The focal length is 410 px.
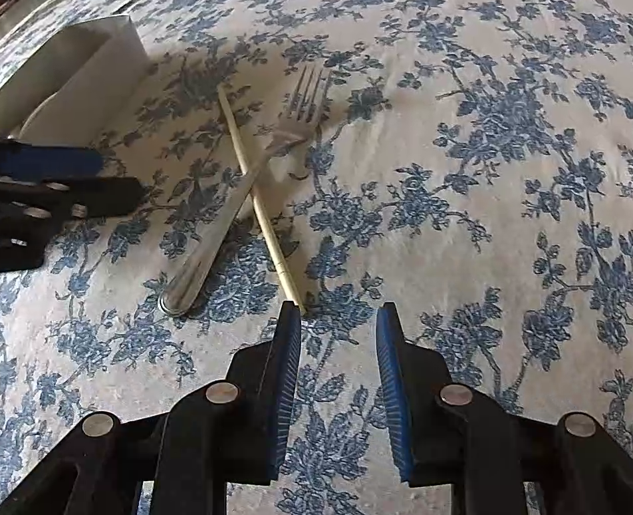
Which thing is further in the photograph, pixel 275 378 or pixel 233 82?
pixel 233 82

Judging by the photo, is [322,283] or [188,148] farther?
[188,148]

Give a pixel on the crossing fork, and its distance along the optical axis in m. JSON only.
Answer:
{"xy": [241, 199], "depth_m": 0.228}

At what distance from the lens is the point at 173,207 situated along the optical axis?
232 millimetres

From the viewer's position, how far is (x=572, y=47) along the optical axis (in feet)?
0.865

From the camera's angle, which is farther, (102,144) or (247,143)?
(102,144)

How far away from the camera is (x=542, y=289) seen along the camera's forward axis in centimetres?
17.3

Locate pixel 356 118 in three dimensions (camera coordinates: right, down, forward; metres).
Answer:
(0.025, -0.087, 0.248)

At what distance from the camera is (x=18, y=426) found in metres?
0.173

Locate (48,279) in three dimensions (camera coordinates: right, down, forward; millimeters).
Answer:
(-171, 18, 221)

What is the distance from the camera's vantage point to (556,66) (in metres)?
0.249

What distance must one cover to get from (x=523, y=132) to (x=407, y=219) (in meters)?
0.101

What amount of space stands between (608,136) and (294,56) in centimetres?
24.1

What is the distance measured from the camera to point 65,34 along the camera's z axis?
31.4 centimetres

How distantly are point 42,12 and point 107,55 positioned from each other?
558 millimetres

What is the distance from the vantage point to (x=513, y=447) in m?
0.063

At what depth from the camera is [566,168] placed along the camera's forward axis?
0.671ft

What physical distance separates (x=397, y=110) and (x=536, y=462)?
22.6 centimetres
